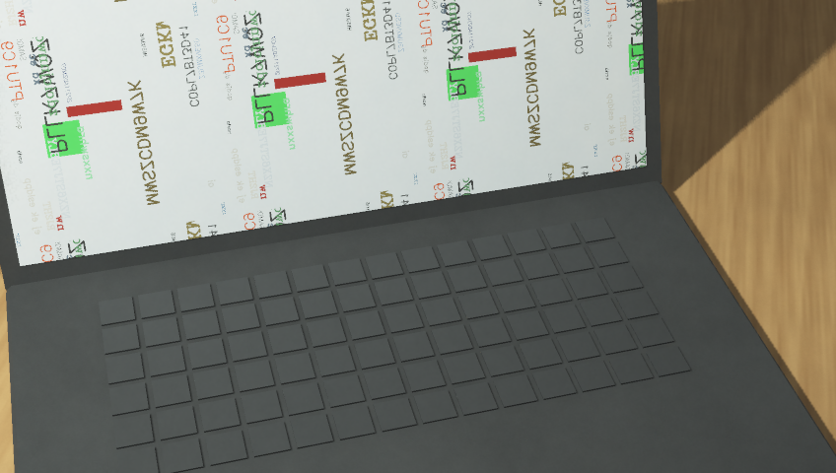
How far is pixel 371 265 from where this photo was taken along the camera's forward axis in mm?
637

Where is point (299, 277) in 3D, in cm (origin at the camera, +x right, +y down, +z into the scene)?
(-5.9, 2.0, 63.0)

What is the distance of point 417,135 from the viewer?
2.137ft

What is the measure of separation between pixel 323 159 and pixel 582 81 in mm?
143

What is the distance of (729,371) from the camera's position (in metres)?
0.59

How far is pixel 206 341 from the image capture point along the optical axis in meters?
0.60

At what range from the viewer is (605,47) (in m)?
0.66

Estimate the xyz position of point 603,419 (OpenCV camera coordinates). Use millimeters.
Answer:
(84, 82, 568)

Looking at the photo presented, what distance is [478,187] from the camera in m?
0.67

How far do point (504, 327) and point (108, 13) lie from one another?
0.787ft

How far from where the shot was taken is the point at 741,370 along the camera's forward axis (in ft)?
1.94

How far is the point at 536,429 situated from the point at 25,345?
9.51 inches

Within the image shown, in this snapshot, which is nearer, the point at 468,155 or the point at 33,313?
the point at 33,313

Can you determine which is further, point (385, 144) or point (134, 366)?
point (385, 144)

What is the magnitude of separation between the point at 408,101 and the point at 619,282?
5.54 inches

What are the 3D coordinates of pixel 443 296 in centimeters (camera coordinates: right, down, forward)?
(1.2, 2.9, 62.4)

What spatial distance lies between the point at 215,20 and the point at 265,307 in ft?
0.46

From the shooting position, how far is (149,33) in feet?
1.98

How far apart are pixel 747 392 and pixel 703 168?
18.0cm

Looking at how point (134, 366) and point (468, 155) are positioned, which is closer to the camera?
point (134, 366)

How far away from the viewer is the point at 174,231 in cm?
63.4
